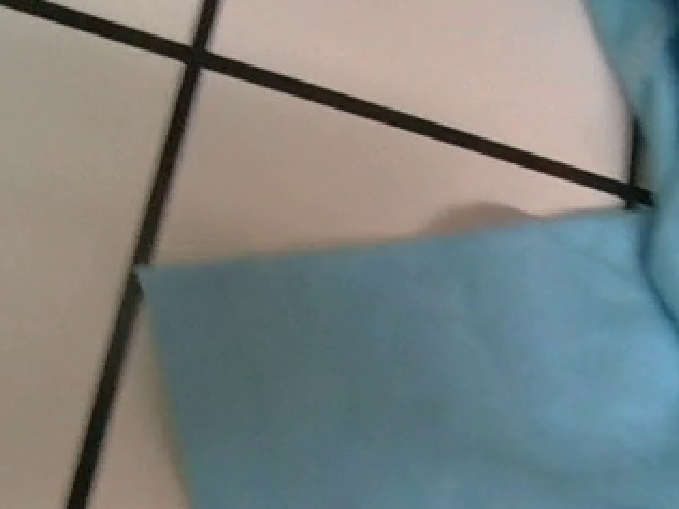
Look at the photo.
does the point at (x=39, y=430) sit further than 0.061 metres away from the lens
yes
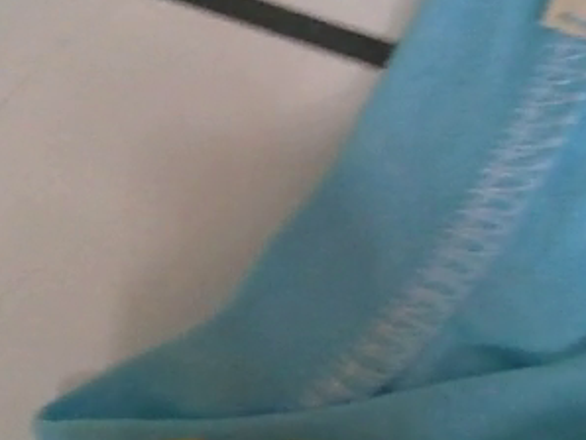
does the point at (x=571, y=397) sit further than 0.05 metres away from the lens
yes
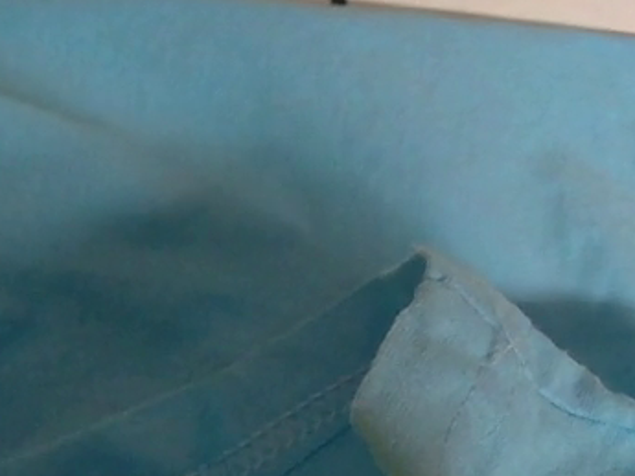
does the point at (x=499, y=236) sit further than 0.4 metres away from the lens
no
